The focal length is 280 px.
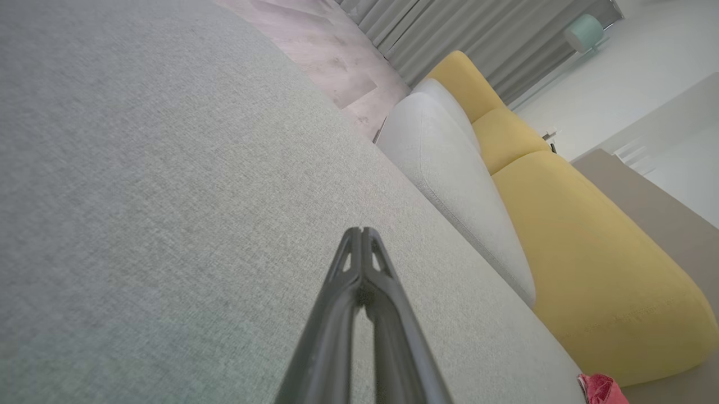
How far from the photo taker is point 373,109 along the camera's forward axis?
1785 millimetres

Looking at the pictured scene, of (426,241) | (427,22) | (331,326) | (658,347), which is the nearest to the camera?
(331,326)

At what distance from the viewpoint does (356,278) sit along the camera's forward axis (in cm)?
7.7

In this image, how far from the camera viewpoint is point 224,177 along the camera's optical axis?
0.573 feet

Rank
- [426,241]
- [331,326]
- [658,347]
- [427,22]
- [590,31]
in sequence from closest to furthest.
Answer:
[331,326] → [426,241] → [658,347] → [590,31] → [427,22]

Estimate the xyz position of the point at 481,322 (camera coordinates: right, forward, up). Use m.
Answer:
(0.135, 0.300, -0.121)

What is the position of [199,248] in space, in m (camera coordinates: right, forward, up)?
(-0.083, 0.141, -0.018)

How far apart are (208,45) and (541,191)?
1.333 meters

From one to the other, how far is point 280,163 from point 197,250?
0.100 m

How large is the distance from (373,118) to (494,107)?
57.41 inches

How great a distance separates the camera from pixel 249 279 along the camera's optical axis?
150 millimetres

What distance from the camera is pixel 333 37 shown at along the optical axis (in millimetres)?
2087

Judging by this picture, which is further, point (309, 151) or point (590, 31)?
point (590, 31)

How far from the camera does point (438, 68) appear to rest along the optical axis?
8.496 feet

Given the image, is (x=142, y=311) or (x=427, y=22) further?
(x=427, y=22)

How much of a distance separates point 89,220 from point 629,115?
7.628ft

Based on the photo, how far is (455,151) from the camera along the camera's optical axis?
89.1 centimetres

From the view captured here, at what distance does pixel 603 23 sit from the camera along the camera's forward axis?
2674 mm

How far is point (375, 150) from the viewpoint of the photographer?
393mm

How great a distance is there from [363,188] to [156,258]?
0.194 metres

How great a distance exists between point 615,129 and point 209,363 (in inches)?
87.25

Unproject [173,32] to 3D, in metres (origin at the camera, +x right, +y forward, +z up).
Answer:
(-0.160, 0.228, 0.157)

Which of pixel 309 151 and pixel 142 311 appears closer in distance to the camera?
pixel 142 311
